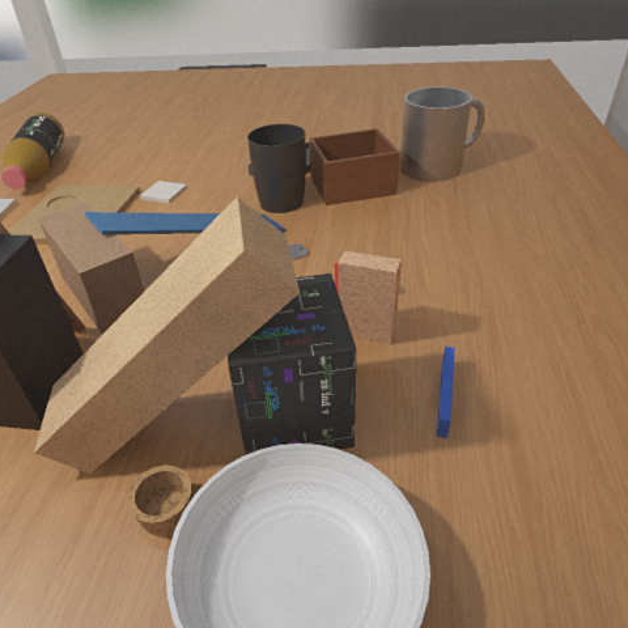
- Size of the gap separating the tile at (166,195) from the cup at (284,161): 0.12 m
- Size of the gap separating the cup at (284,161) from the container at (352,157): 0.02 m
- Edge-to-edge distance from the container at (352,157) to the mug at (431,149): 0.03 m
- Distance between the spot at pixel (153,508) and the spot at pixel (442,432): 0.22 m
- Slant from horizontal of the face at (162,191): 1°
